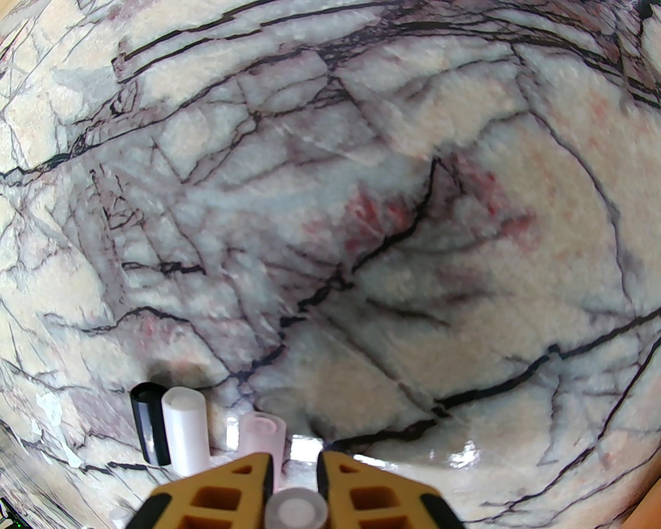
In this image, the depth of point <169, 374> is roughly 0.117 m.
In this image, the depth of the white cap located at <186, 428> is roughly 0.102 m.
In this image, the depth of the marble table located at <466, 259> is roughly 0.084 m.
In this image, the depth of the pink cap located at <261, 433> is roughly 0.098 m.
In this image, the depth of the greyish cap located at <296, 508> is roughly 0.059 m.
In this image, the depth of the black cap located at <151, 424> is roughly 0.107 m.
